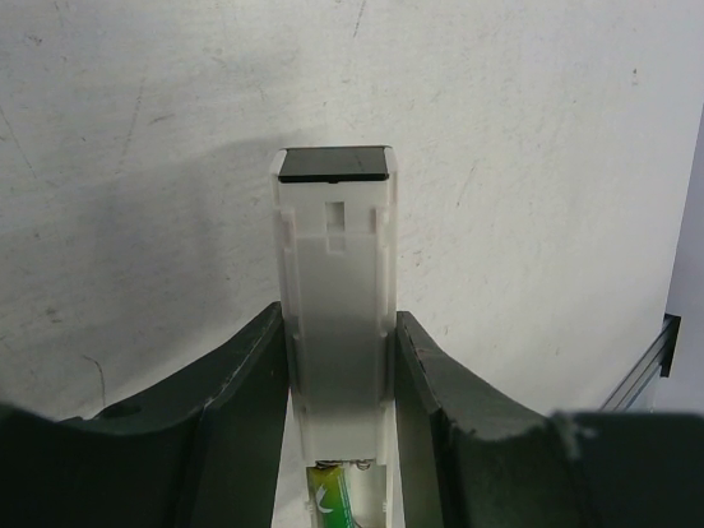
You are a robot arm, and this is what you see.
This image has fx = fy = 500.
Prompt: How far back from the lens is the spot at pixel (230, 508) (inches)? Answer in a sentence.
Response: Seen from the camera, the spot at pixel (230, 508) lies at a depth of 3.2 inches.

Prompt: Can you tell how far the spot at pixel (696, 160) is from the camera (inches)? Answer in a sentence.
Response: The camera is separated from the spot at pixel (696, 160) by 20.8 inches.

Prompt: What's the distance from my viewpoint to the spot at pixel (148, 177) (inches)? Answer in a sentence.
Response: From where the picture was taken, the spot at pixel (148, 177) is about 5.4 inches away.

Prompt: How far away does the spot at pixel (495, 288) sit from the point where this was shot (inches)? Answer in a sentence.
Response: Looking through the camera, the spot at pixel (495, 288) is about 11.3 inches away.

Prompt: I'd like the distance from the camera to the spot at pixel (47, 332). Report lengths in inches. Answer in a sentence.
Response: Relative to the camera, the spot at pixel (47, 332) sits at a depth of 5.1 inches.

Prompt: dist the spot at pixel (696, 160) to the spot at pixel (148, 177) (inches)? Answer in a sentence.
Response: The spot at pixel (696, 160) and the spot at pixel (148, 177) sit about 23.0 inches from each other.

Prompt: Which is at less depth: the spot at pixel (491, 223) or the spot at pixel (189, 32)? Answer in a sentence.
Response: Out of the spot at pixel (491, 223) and the spot at pixel (189, 32), closest to the camera is the spot at pixel (189, 32).

Prompt: Measure how far the spot at pixel (47, 332) and the spot at pixel (189, 32) are from each other. Report lengths in inches. Answer in a sentence.
Response: A string stretched from the spot at pixel (47, 332) to the spot at pixel (189, 32) would measure 3.5 inches.

